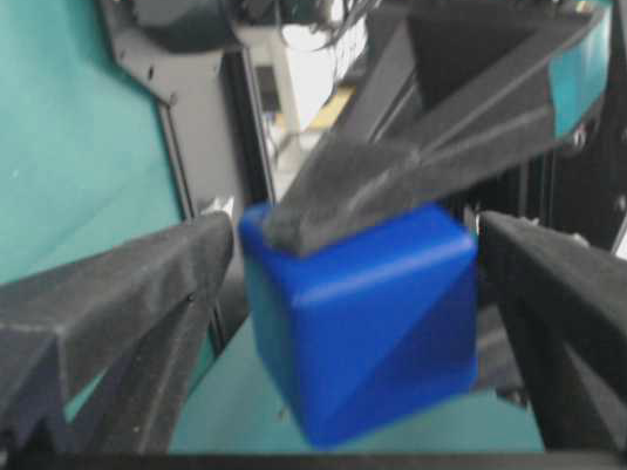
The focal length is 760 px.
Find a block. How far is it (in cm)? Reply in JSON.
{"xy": [363, 319], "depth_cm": 14.3}
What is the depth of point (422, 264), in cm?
14.5
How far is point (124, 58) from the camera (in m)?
0.513
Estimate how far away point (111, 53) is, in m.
0.507
